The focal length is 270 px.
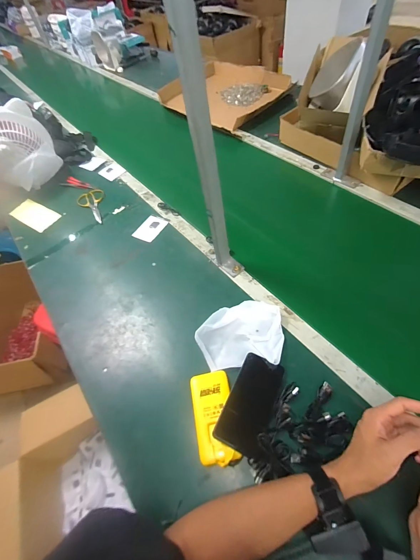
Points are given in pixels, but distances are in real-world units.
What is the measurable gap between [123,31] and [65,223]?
1573 mm

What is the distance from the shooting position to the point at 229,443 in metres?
0.426

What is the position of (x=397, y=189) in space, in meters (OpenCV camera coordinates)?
(0.476, -0.230, 0.674)

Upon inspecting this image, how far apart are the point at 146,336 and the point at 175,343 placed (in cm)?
6.6

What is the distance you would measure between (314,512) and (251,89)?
1.320 m

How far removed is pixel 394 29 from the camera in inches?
61.65

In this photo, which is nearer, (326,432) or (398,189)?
(326,432)

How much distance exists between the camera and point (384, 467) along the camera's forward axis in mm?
336

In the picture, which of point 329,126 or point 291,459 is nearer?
point 291,459

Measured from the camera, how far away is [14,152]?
2.690ft

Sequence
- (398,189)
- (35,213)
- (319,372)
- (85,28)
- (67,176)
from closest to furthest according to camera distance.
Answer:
(319,372) → (398,189) → (35,213) → (67,176) → (85,28)

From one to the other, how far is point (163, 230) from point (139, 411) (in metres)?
0.460

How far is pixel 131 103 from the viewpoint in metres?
1.518

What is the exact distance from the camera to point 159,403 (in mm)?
491

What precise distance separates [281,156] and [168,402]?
791 mm

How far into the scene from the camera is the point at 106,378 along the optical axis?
1.740 feet

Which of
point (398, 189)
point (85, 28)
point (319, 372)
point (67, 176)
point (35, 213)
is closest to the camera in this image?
point (319, 372)

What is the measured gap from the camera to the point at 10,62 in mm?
1919

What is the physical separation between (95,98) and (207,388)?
1943 millimetres

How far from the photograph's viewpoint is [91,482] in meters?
0.944

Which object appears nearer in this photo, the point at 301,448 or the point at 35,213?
the point at 301,448

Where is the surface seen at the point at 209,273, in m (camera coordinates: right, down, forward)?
(-0.002, -0.017, 0.644)

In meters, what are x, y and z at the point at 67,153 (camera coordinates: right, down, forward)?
(-0.538, -0.476, 1.003)
